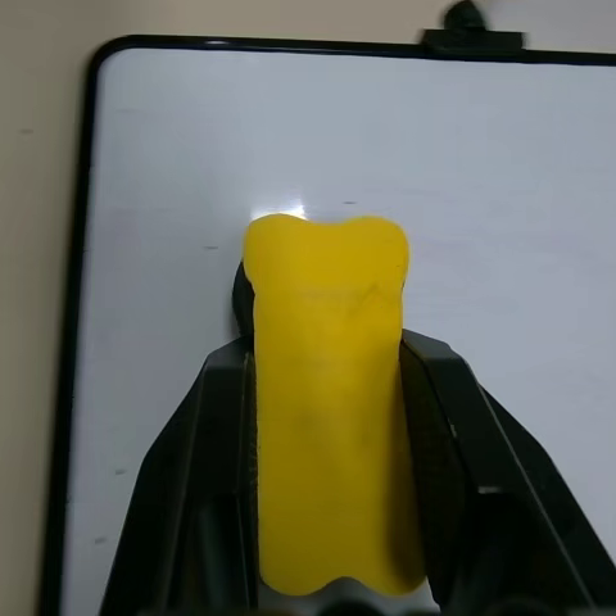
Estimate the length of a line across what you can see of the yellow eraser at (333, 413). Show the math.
Actual size ~ 6.1 cm
Opposite edges: (324, 224), (341, 578)
Size in pixels = sqrt((341 - 324)**2 + (578 - 224)**2) = 354 px
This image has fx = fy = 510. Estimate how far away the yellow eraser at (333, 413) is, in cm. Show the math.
Distance from the camera = focal length * actual size / size in pixels = 510 * 6.1 / 354 = 8.8 cm
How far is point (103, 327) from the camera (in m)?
0.102
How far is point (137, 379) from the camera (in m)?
0.100
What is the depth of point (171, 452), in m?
0.068
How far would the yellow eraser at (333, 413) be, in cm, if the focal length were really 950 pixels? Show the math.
Distance from the camera = focal length * actual size / size in pixels = 950 * 6.1 / 354 = 16.4 cm
